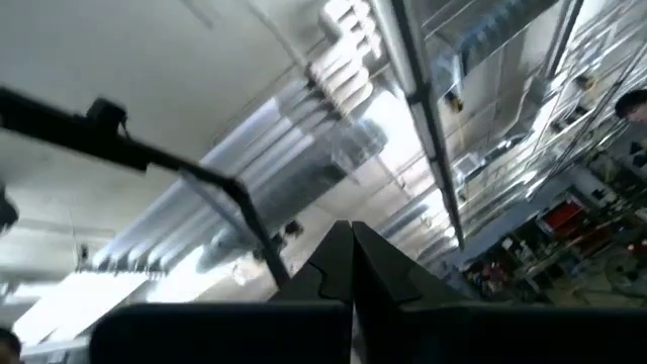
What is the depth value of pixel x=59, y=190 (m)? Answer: ~2.42 metres
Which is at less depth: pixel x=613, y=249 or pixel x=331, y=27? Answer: Pixel x=331, y=27
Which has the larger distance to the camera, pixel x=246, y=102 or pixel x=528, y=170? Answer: Pixel x=528, y=170
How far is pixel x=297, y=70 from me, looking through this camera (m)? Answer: ~1.97 metres
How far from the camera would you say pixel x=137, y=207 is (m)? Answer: ~2.93 metres
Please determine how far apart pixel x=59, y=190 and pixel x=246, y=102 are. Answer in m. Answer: ~1.61 metres
